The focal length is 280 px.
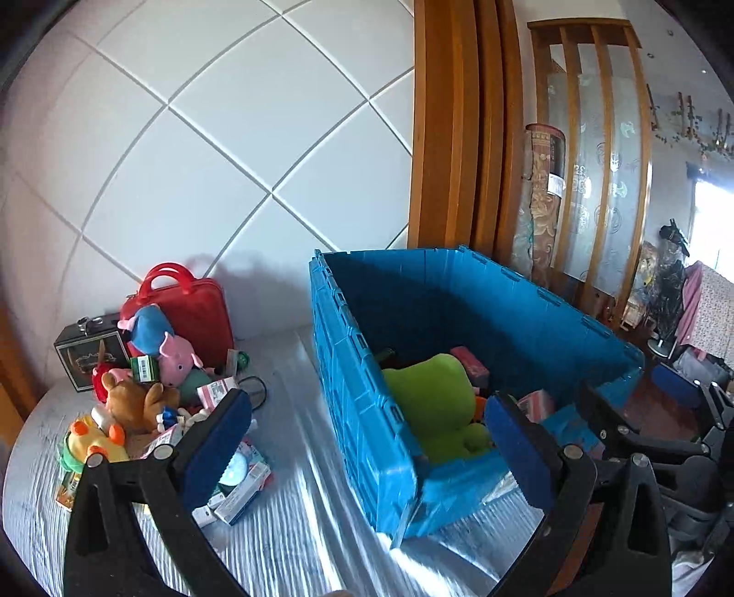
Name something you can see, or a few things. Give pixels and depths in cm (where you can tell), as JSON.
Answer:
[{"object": "dark box", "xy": [87, 354]}, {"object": "blue plastic crate", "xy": [349, 367], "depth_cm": 28.5}, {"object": "green plush frog", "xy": [436, 404], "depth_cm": 29.8}]

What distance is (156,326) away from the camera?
0.461 meters

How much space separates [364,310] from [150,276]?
0.549 m

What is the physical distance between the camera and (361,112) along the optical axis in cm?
69.9

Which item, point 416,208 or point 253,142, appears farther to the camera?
point 416,208

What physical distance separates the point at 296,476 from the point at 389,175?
2.810ft

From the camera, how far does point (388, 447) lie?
0.191 meters

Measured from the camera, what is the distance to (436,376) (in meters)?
0.312

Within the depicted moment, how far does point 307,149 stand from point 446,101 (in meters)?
0.465

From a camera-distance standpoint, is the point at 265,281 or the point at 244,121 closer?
the point at 244,121

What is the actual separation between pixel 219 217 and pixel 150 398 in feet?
1.594

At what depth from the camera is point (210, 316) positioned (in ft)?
1.980

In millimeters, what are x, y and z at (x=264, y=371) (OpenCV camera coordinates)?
(-262, 158, 684)

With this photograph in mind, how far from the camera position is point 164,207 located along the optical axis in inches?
22.23

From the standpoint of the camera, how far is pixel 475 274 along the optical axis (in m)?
0.649

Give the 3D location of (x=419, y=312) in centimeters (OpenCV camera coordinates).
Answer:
(14.7, 0.5, 76.0)

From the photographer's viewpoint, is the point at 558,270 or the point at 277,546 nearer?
the point at 277,546

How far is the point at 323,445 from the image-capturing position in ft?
1.626
